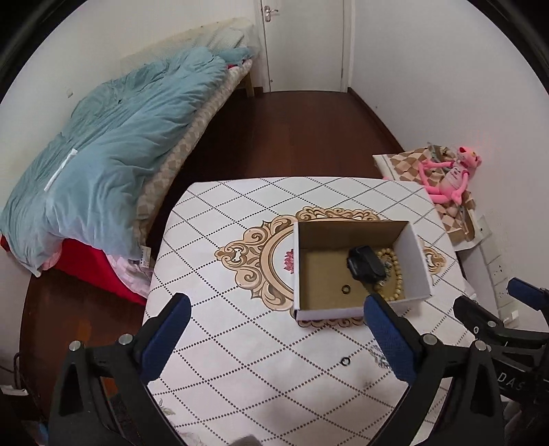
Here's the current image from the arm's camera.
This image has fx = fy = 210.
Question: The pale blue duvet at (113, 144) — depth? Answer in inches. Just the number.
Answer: 13.6

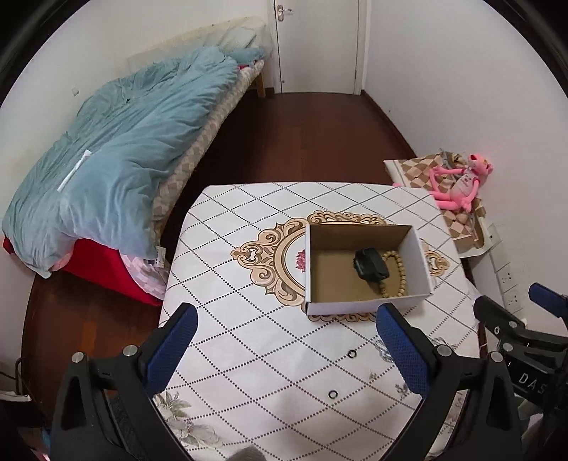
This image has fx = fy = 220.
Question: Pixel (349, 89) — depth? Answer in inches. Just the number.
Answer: 72.8

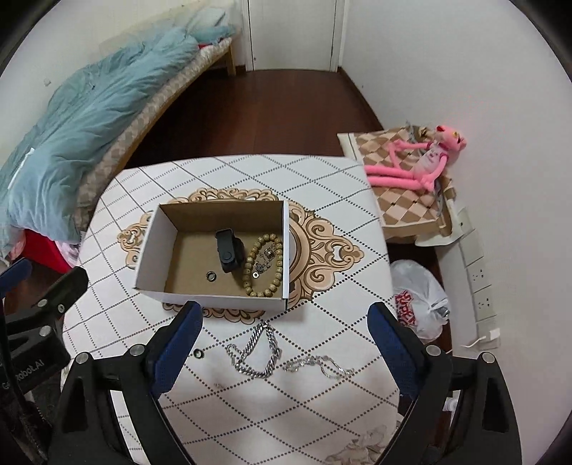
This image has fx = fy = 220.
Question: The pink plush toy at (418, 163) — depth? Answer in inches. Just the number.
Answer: 24.1

